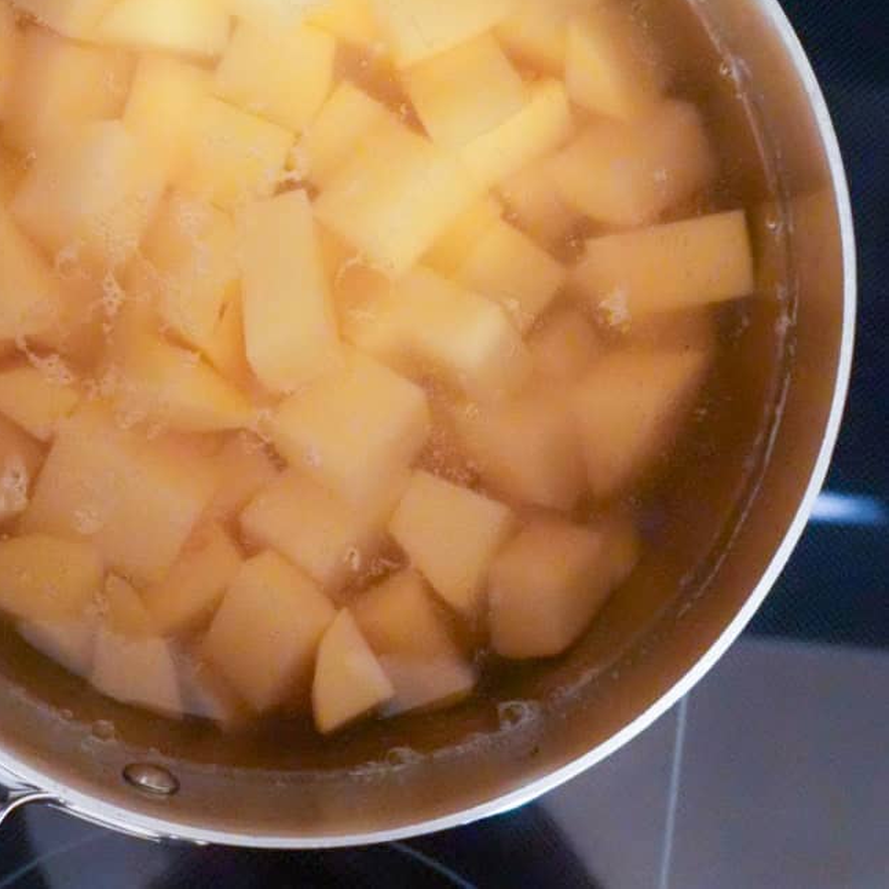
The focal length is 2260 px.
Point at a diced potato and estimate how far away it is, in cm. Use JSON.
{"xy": [285, 293], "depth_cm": 42.5}
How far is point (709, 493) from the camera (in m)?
0.440
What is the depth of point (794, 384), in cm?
43.6
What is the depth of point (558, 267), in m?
0.436
